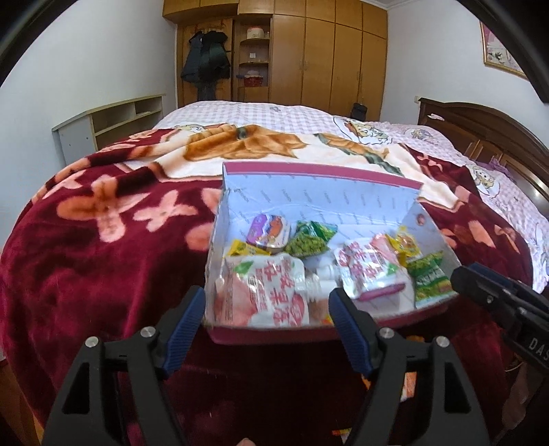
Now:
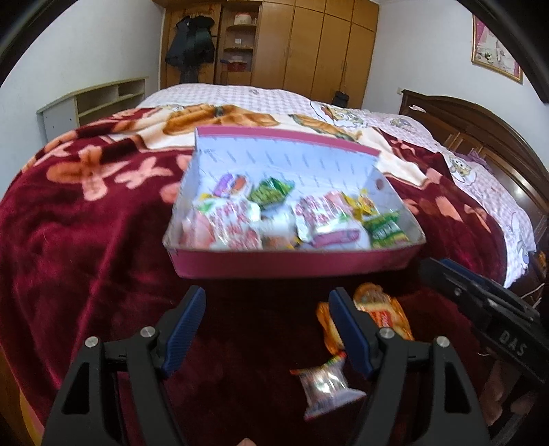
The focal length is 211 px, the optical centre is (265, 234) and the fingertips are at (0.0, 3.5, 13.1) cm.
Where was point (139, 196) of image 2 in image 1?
[162, 241]
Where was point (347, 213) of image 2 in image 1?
[394, 262]
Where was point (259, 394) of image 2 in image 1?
out of view
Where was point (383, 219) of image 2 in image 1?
[427, 263]
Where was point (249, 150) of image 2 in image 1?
[285, 188]
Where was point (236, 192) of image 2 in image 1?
[273, 239]
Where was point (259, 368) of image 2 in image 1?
[302, 432]
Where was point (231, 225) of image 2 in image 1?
[274, 292]
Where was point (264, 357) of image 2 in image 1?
[307, 420]
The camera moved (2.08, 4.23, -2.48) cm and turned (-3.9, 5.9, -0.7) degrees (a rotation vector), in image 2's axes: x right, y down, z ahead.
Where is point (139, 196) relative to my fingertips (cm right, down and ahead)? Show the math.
In image 1: (162, 241)
Lens distortion: too large to triangulate
Depth by eye ≈ 23.1 cm
Right of the camera ≈ -16.0 cm
Down from the camera ≈ -4.9 cm
From the fingertips = (right, down, depth) − fingertips = (-16.0, -4.9, 23.1) − (0.0, 3.5, 13.1) = (-16.0, -8.4, 10.0) cm
Between the fingers? no
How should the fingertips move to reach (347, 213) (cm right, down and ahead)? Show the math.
In image 1: (394, 262)
Lens distortion: too large to triangulate
Depth by eye ≈ 22.6 cm
Right of the camera ≈ 9.4 cm
Down from the camera ≈ -2.4 cm
From the fingertips = (right, down, depth) − fingertips = (9.4, -2.4, 22.6) − (0.0, 3.5, 13.1) = (9.4, -5.9, 9.5) cm
Between the fingers? no
